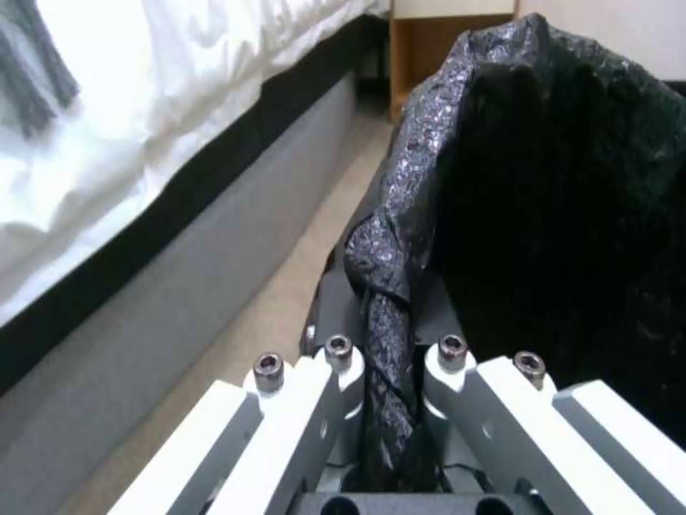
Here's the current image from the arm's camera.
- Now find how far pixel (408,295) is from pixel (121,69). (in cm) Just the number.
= 39.7
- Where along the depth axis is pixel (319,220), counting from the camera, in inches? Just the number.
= 36.2
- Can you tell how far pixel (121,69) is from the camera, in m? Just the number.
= 0.364
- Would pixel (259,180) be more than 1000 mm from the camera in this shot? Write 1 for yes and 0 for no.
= 0
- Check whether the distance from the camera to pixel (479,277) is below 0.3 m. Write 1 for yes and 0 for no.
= 1
